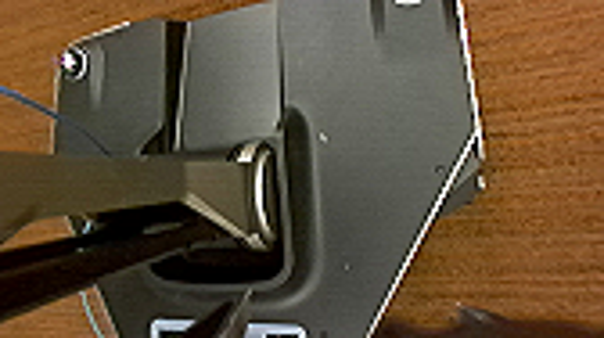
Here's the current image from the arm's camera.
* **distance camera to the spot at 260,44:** 48.5 centimetres
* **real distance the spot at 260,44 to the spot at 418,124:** 26.0 centimetres
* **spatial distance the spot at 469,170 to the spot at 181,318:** 40.4 centimetres
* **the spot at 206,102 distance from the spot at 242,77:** 6.9 centimetres
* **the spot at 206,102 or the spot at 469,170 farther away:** the spot at 206,102
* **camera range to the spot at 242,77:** 48.8 centimetres
